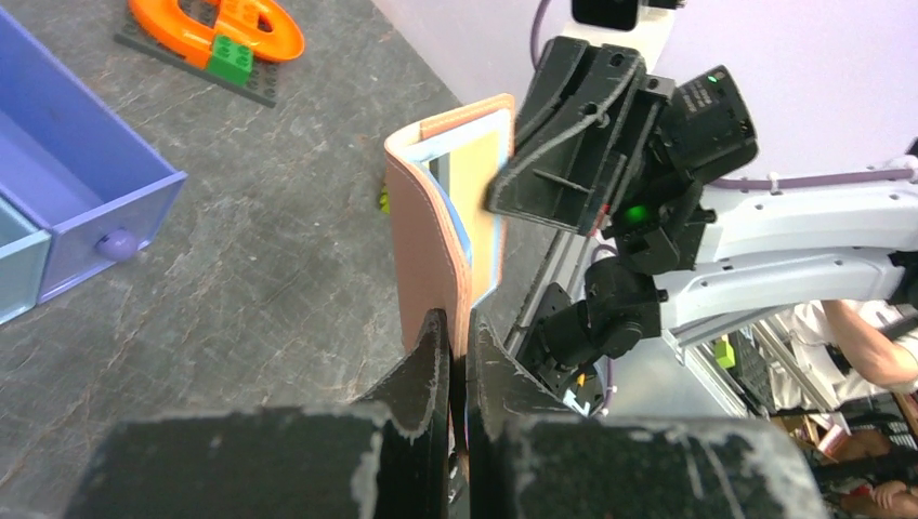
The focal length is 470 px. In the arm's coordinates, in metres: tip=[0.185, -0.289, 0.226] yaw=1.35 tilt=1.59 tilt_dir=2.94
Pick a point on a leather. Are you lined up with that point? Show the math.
Leather: pixel (431, 265)
Where the gripper would land if it went straight down: (237, 479)
Offset right in the image: about -0.023 m (measured in the arm's xy plane; from this camera angle, the point appears right of the landing spot)
Offset up in the image: about -0.002 m
Image right, in the arm's axes = (cos(yaw), sin(yaw)) = (cos(1.35), sin(1.35)) = (0.219, 0.976)
Image up, in the arm's axes = (-sin(yaw), cos(yaw)) = (-0.976, 0.219)
Move = offset right * image right + offset up * image up = -0.023 * (0.219, 0.976) + (-0.002) * (-0.976, 0.219) = (-0.003, -0.023) m
Goal = tip + move = (0.185, -0.289) + (-0.003, -0.023) = (0.182, -0.312) m
Distance to move = sqrt((-0.003)^2 + (-0.023)^2) = 0.023 m
Lined up (within 0.02 m)? 0.023 >= 0.02, so no
